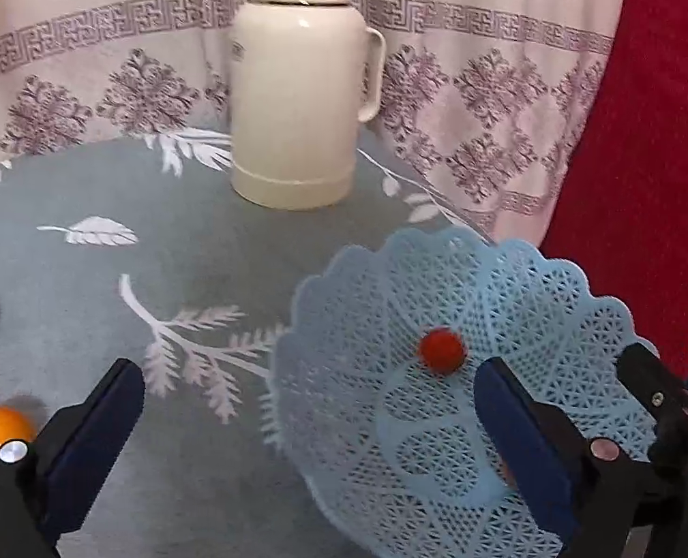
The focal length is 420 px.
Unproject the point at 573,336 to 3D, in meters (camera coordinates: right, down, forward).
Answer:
(0.149, 0.039, 0.243)

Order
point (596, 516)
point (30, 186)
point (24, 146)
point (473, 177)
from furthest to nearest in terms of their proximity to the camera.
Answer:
1. point (473, 177)
2. point (24, 146)
3. point (30, 186)
4. point (596, 516)

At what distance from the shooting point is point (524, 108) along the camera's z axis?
772mm

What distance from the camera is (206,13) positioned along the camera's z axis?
44.2cm

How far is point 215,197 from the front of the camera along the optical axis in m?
0.382

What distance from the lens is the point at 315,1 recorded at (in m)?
0.281

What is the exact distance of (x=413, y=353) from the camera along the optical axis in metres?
0.260

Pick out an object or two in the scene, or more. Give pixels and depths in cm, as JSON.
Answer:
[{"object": "pale blue lattice basket", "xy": [446, 455], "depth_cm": 20.5}, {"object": "cream flask", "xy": [301, 73], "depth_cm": 30.9}, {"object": "small round red tomato", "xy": [440, 349], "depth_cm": 24.4}]

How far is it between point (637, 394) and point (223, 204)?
355mm

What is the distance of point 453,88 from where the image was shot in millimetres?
694

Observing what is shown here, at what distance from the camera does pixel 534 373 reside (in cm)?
24.7

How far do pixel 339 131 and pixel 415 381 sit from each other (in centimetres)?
22.8

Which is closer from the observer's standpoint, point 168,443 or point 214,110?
point 168,443

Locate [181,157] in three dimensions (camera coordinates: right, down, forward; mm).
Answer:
(-181, -135, 432)

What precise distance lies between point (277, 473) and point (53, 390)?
5.69 inches

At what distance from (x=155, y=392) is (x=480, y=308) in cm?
21.1

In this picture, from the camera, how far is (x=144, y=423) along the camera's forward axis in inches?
7.94

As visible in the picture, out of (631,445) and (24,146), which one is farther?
(24,146)
